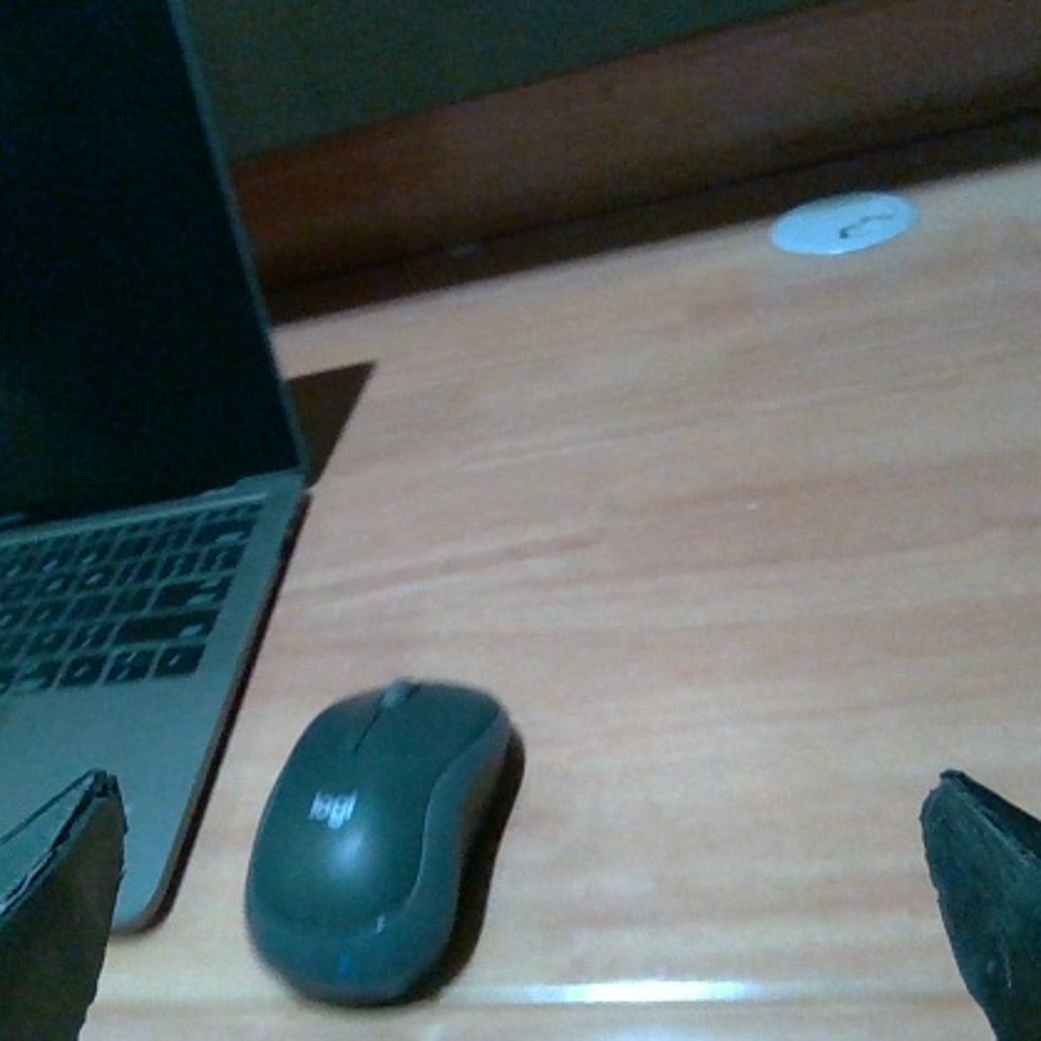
which way does the mouse move in the image to get to the small white disc, up or down?
up
What depth direction, closer to the camera or farther from it, takes the small white disc to the mouse?
closer
Moving the small white disc toward the mouse: is that a move to the left or to the right in this view?
left
Considering the gripper fingers open to 4 inches, is the mouse too wide to fit between them?
No
